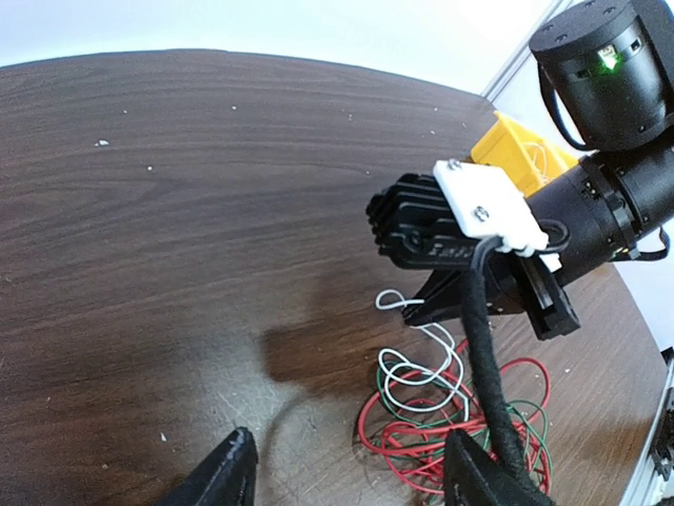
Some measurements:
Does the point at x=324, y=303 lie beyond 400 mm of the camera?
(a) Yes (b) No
b
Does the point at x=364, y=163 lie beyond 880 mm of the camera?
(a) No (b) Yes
a
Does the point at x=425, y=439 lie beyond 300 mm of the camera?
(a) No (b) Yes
a
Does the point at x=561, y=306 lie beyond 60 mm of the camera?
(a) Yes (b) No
a
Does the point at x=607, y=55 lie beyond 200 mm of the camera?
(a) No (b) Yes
a
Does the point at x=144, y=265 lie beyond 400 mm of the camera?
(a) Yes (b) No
b
